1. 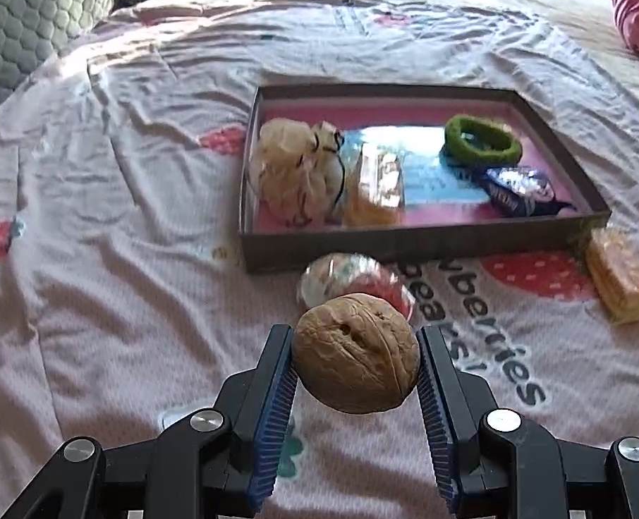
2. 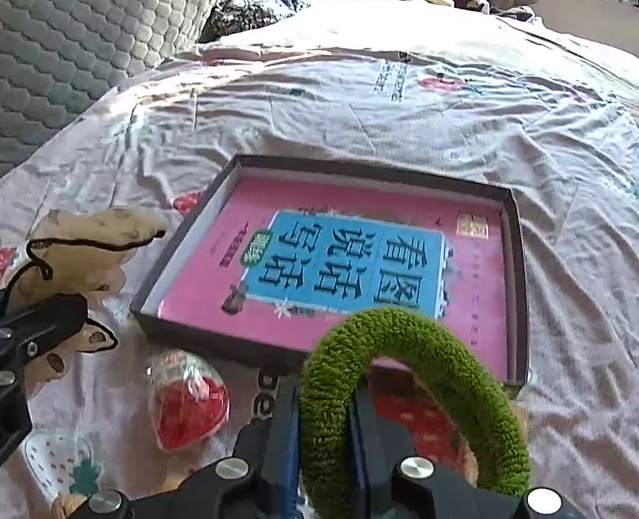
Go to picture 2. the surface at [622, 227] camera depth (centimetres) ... 39
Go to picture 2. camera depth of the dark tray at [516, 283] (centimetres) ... 33
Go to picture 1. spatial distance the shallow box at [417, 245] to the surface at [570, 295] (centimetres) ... 13
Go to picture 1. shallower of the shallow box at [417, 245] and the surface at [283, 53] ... shallow box at [417, 245]
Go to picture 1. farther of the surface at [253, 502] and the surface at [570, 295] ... surface at [570, 295]
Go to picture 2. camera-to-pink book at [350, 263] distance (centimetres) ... 37
